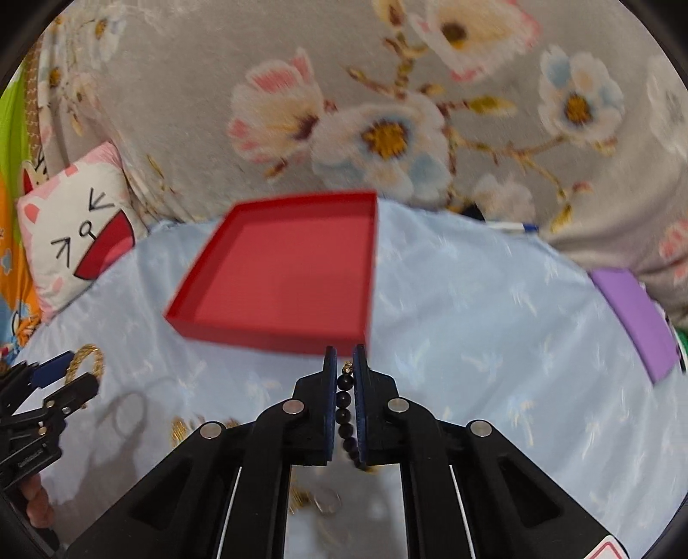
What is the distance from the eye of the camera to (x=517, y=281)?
12.06 inches

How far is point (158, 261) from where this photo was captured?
0.421 metres

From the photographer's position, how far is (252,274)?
0.363 metres

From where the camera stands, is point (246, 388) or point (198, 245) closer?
point (246, 388)

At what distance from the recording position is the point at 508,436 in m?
0.186

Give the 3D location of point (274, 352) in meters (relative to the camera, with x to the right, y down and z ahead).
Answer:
(-0.078, 0.069, 0.278)

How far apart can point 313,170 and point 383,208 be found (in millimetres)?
136

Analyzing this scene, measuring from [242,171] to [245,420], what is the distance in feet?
1.375

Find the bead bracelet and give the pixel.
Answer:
(346, 413)

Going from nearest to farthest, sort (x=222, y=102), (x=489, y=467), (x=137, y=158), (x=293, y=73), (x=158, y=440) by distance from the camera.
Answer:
(x=489, y=467) → (x=158, y=440) → (x=293, y=73) → (x=222, y=102) → (x=137, y=158)

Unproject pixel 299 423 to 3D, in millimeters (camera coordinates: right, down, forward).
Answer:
(-13, 38, 68)

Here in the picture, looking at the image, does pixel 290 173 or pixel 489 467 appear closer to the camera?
pixel 489 467

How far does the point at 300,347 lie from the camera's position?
0.257 m

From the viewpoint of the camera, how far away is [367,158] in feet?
1.262

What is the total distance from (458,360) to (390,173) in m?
0.304

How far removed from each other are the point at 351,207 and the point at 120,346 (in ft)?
1.386

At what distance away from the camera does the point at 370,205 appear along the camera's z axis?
0.393 meters

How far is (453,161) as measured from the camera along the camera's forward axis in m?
0.356

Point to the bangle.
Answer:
(88, 357)
